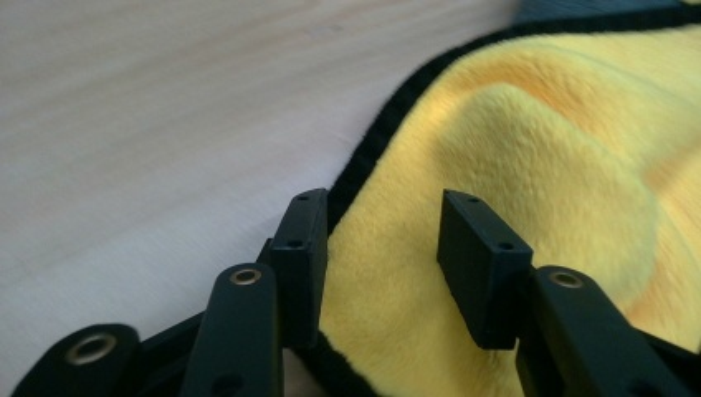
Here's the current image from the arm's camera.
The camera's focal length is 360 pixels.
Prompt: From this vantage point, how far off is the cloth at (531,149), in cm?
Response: Depth: 11.4 cm.

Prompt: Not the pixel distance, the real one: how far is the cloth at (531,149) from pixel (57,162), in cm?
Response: About 15.6 cm apart.

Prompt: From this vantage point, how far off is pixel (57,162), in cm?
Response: Roughly 11.9 cm from the viewpoint.

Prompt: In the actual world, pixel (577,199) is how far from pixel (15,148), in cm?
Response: Best guess: 18.2 cm.

